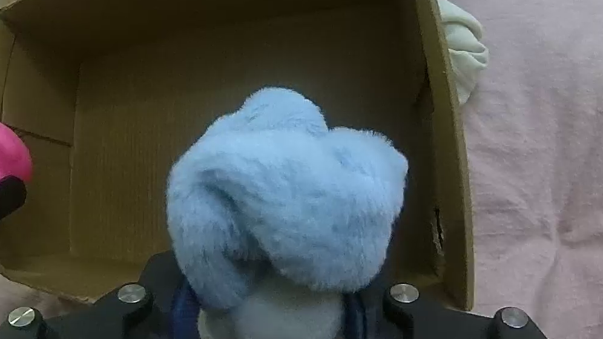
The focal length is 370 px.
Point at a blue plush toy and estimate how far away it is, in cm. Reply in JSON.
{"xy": [281, 206], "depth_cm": 7.4}
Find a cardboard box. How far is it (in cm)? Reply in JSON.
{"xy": [109, 64], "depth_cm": 29.9}
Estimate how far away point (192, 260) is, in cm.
7.9
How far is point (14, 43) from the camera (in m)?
0.232
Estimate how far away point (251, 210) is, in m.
0.075
